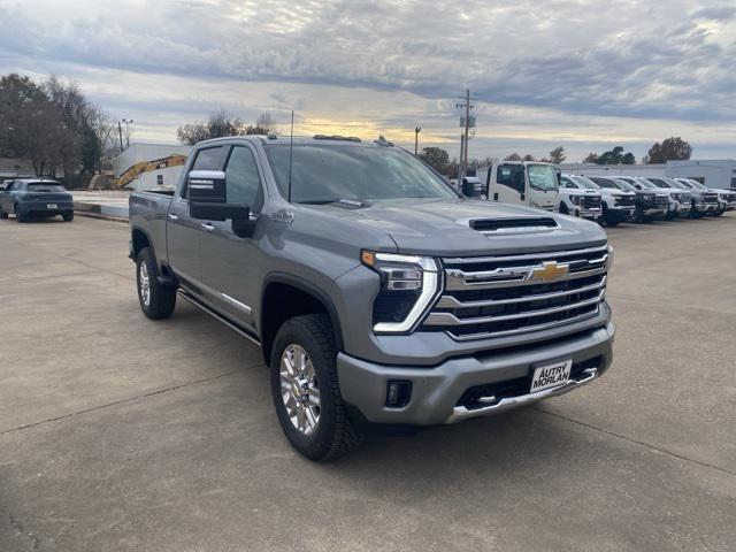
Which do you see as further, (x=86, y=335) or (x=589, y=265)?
(x=86, y=335)

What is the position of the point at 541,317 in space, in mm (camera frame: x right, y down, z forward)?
(970, 235, 3377)

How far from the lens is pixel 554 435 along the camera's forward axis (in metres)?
4.03

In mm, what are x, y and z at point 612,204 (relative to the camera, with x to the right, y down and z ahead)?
(8290, -2438, 20438)

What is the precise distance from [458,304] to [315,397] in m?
1.06

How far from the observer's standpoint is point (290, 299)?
12.8ft

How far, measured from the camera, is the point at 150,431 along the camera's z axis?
402 cm

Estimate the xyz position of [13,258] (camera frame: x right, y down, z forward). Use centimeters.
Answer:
(-717, -36, 1217)

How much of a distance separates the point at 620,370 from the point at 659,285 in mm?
4914

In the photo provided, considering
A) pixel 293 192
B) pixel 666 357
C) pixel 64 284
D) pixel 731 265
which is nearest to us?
pixel 293 192

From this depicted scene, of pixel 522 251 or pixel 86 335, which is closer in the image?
pixel 522 251

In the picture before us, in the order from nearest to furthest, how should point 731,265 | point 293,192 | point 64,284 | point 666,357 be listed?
point 293,192
point 666,357
point 64,284
point 731,265

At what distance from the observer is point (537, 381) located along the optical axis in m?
3.26

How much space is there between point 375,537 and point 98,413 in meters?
2.44

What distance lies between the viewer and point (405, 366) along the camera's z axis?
2.97m

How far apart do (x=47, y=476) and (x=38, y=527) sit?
53 centimetres

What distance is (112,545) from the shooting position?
9.24 ft

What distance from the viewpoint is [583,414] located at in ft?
14.3

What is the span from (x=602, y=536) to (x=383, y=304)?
5.06 feet

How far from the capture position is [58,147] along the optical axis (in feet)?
214

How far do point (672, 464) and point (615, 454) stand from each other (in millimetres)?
316

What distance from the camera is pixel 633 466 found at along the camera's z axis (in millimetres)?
3613
